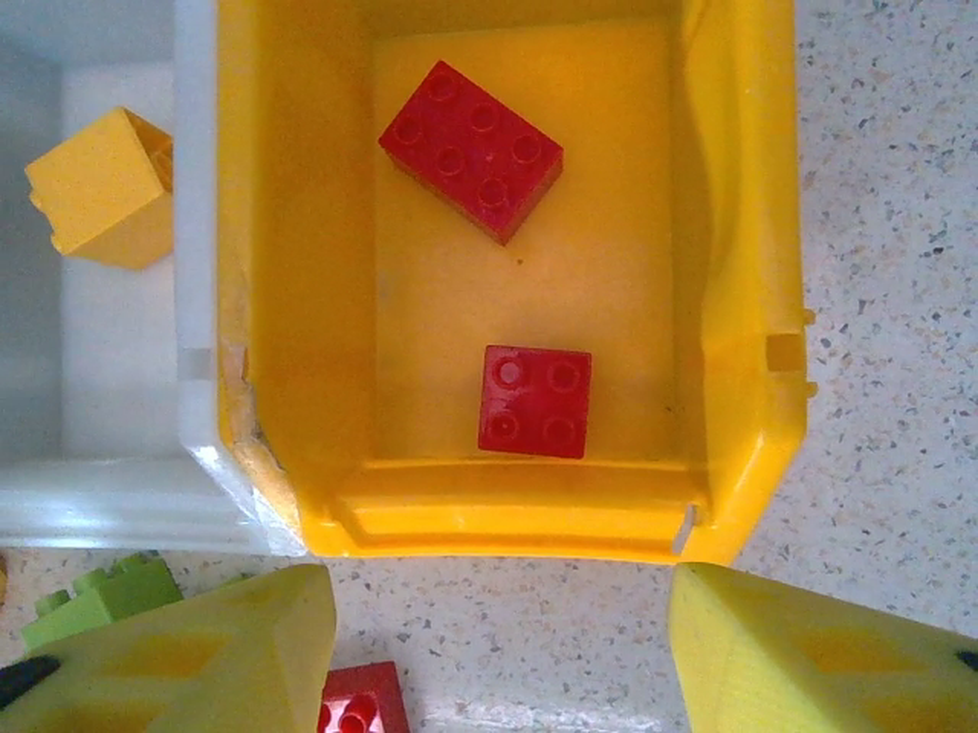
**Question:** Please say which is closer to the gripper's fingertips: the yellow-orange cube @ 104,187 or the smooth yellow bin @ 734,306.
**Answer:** smooth yellow bin

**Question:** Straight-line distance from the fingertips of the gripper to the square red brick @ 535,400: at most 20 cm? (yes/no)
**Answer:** Yes.

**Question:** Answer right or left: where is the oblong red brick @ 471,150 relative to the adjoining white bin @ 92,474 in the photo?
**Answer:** right

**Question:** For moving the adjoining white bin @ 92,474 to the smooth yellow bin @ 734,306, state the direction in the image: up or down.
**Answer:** up

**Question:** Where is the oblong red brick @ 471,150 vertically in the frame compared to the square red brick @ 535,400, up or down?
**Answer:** up

